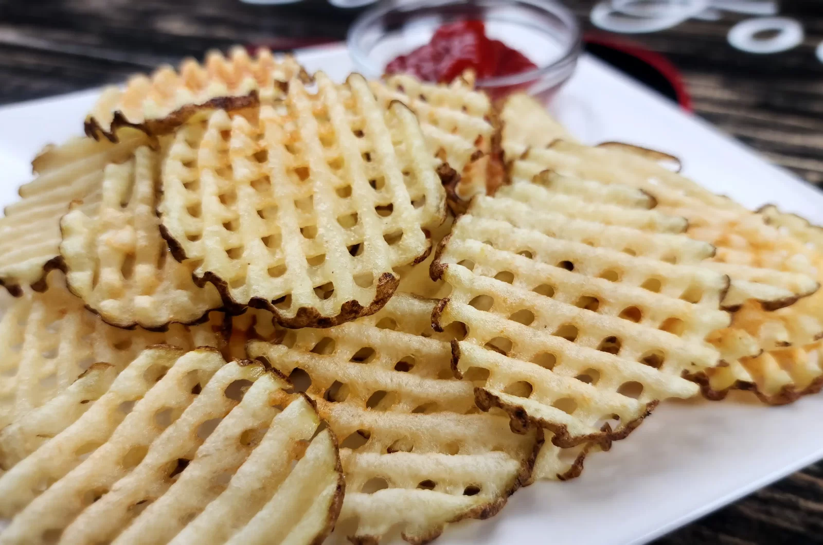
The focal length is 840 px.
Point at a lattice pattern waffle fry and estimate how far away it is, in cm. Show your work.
Position in the image: (575, 317)
Endpoints: (432, 275), (718, 359)
Size in the image = √((718 - 432)² + (359 - 275)²) = 298 px
Physical size ≈ 5.0 cm
Distance = focal length · physical size / size in the image = 840 · 5.0 / 298 = 14.1 cm
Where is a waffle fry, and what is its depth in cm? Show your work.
Position in the image: (692, 209)
Endpoints: (532, 147), (816, 288)
Size in the image = √((816 - 532)² + (288 - 147)²) = 317 px
Physical size ≈ 6.1 cm
Distance = focal length · physical size / size in the image = 840 · 6.1 / 317 = 16.2 cm
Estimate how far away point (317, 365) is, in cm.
14.0
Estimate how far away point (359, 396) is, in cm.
13.9
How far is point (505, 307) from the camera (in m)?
0.141
